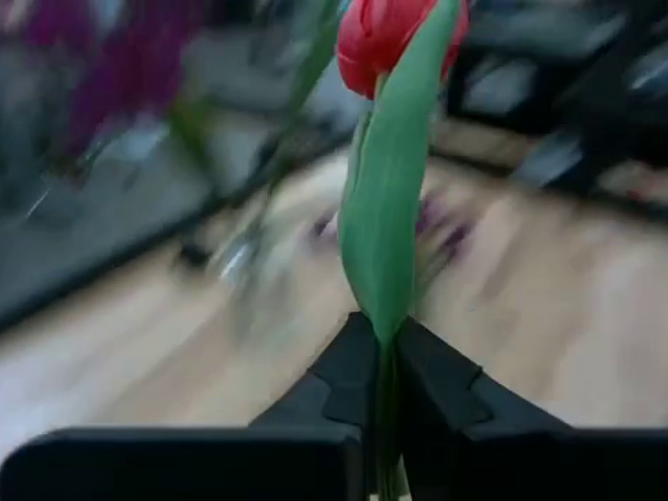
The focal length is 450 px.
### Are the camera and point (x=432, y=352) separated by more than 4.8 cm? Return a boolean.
true

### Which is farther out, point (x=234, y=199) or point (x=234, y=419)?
point (x=234, y=199)

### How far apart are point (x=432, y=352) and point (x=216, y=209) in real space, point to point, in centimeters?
52.8

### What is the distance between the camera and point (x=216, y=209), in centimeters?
57.8

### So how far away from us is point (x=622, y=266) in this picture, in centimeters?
50.3

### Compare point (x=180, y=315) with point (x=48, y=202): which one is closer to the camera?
point (x=180, y=315)

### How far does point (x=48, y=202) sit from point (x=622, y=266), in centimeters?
264.9

